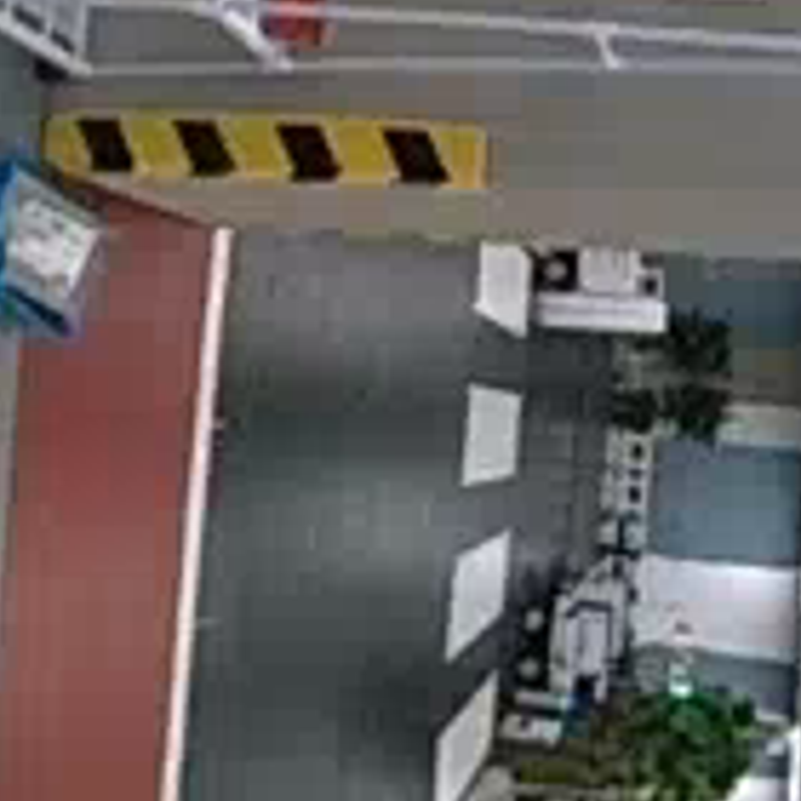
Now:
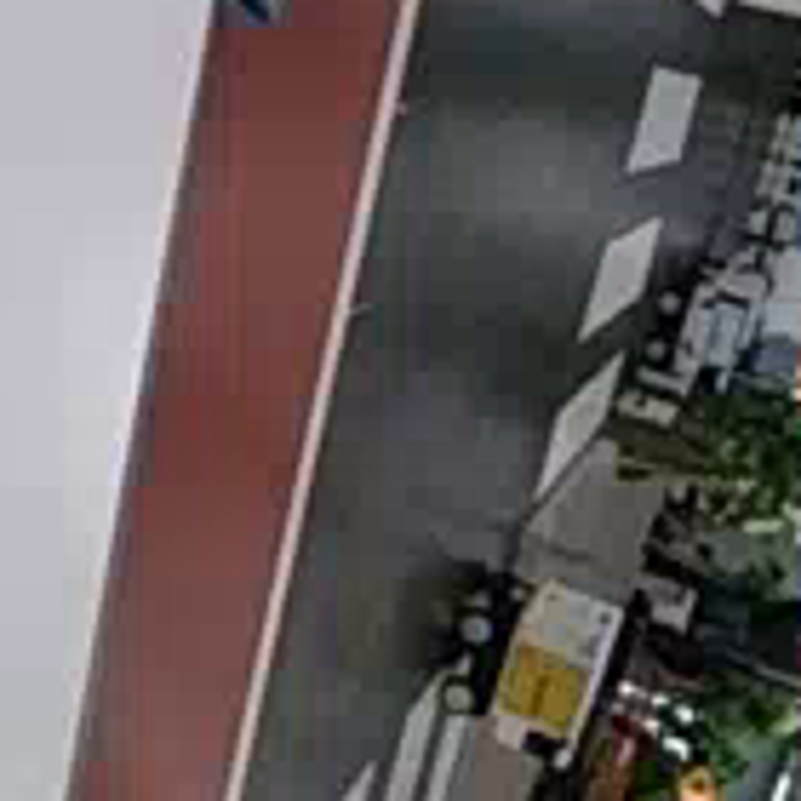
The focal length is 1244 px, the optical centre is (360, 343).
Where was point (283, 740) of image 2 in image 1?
out of view
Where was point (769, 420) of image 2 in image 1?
[656, 722]
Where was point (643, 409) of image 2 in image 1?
[527, 730]
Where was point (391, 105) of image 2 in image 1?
[210, 423]
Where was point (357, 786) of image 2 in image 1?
out of view
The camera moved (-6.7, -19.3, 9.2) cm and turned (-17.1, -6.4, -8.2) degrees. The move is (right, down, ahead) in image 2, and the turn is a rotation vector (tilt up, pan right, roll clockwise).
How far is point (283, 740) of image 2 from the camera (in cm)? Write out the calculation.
Same point in image 1: out of view, so can't triangulate
Estimated depth ≈ 384.5 cm
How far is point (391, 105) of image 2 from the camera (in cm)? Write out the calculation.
Same point in image 1: (210, 423)
Lens distortion: small
With the camera's turn undone = (210, 423) rotated by (17.1, 6.4, 8.2) degrees = (365, 35)
Parallax in y = 35 - 105 = -70 px
Pixels from centre = 35 - 343 = -308 px
Depth = (focal length * move down - pixels from centre * move ahead) / parallax = (1244 * (-19.3) - (-308) * 9.2) / (-70) = (-24009.2 - (-2833.6)) / (-70) = -21175.6 / (-70) = 302.5 cm
